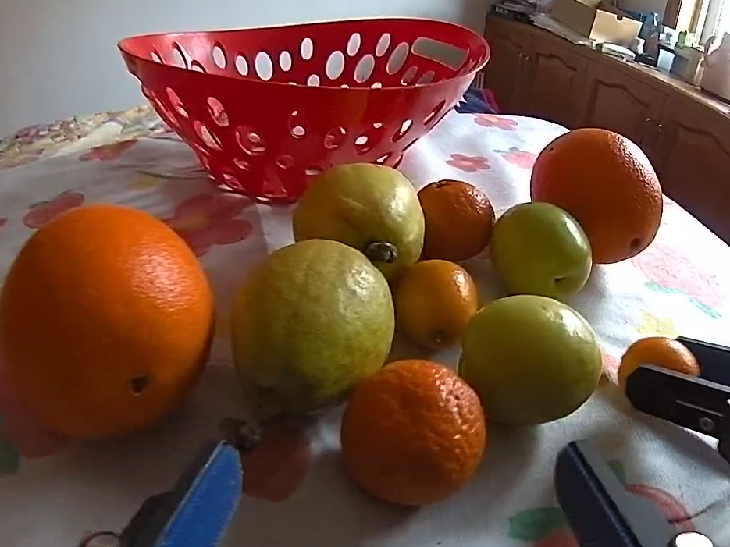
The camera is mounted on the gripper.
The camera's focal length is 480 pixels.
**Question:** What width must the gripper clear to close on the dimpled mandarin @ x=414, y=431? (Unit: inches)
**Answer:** 1.7 in

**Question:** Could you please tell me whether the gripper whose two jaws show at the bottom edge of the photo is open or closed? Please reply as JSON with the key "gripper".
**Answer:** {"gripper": "open"}

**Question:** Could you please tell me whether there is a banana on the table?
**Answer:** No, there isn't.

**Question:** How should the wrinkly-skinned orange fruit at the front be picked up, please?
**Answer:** Gently, without squeezing hard.

